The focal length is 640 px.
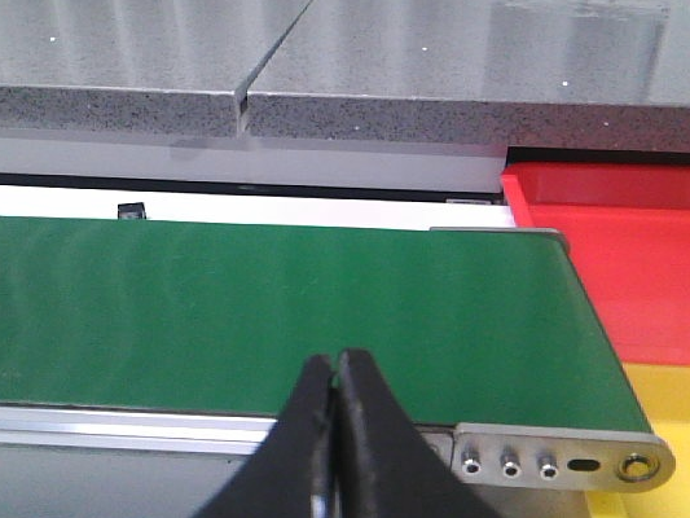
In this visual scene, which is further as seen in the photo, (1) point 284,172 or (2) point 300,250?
(1) point 284,172

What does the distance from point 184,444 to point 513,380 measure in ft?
0.44

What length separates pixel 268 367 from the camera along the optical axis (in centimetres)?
27.2

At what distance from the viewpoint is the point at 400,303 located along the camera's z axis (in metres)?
0.31

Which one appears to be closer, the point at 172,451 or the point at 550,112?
the point at 172,451

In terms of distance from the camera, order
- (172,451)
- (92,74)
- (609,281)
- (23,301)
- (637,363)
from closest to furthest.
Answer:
(172,451) < (23,301) < (637,363) < (609,281) < (92,74)

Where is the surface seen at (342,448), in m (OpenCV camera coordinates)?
(0.000, 0.027, 0.091)

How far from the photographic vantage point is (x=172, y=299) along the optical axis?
12.25 inches

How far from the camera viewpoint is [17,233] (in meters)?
0.36

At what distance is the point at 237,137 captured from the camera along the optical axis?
0.53m

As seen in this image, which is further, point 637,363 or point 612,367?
point 637,363

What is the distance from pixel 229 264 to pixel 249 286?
0.02m

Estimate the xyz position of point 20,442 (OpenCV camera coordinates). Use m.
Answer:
(-0.130, 0.073, 0.259)

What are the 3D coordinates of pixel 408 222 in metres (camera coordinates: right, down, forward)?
(0.052, -0.031, 0.526)

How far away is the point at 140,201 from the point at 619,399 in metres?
0.42

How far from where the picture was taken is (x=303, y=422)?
89 millimetres

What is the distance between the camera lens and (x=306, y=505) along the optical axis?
7.0 cm

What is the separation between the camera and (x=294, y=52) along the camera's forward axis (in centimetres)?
61.9

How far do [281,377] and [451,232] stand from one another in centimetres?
15.0

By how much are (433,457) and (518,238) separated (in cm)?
30.0

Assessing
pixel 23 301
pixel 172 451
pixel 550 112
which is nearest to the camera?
pixel 172 451

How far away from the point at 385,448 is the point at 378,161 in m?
0.48

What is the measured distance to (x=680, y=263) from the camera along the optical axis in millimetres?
484
